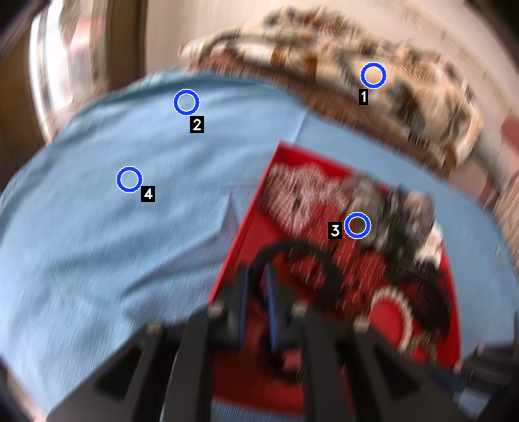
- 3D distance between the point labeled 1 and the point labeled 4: 0.52 m
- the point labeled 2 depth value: 0.34 m
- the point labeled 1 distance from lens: 0.32 m
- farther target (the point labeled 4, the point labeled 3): the point labeled 4
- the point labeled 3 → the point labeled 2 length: 0.38 m
